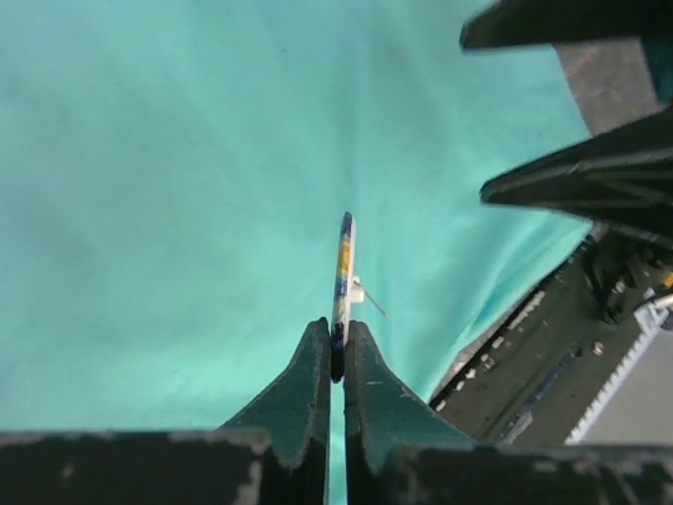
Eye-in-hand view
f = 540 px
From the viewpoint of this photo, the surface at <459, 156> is 371 mm away.
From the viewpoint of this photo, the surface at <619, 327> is 462 mm away.
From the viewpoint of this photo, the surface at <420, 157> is 354 mm away.
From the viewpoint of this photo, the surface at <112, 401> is 254 mm away.
